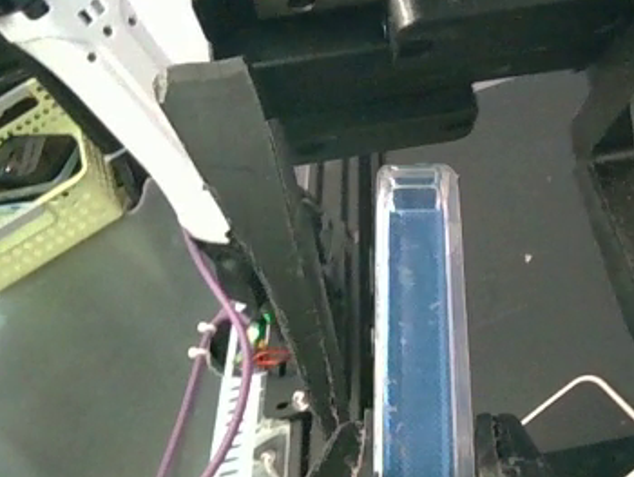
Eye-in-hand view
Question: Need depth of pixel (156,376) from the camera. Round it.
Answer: Maybe 68 centimeters.

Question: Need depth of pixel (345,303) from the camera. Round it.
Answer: Maybe 63 centimeters.

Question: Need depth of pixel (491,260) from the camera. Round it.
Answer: Maybe 59 centimeters.

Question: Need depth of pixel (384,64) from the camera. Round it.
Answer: Maybe 16 centimeters.

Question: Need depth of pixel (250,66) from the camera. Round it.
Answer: Maybe 15 centimeters.

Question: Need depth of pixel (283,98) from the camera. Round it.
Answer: Maybe 17 centimeters.

